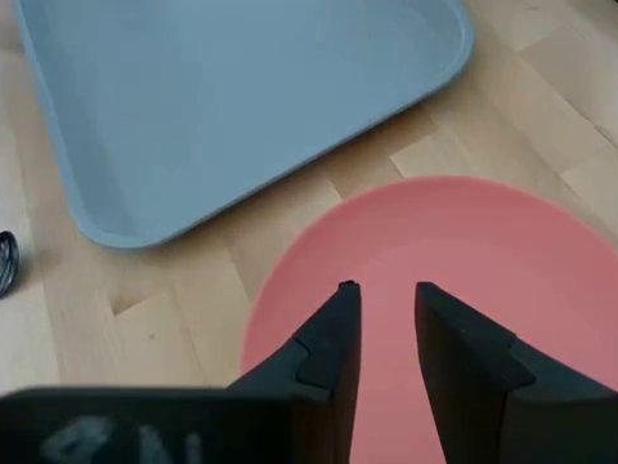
- Looking at this photo, what's the depth of the plate at pixel (540, 290)? Answer in centimetres.
= 25.4
- What's the depth to the spot at (318, 174)? Answer in centimetres.
= 32.6
- What depth would a depth sensor at the camera report for the spot at (434, 395)? Answer in centimetres.
= 8.7
- Distance from the spot at (556, 250) to the plate at pixel (540, 290)? Answer in centimetres.
= 2.8
- The spot at (574, 300): more than 20 cm from the lens or not? Answer yes or no.
= Yes
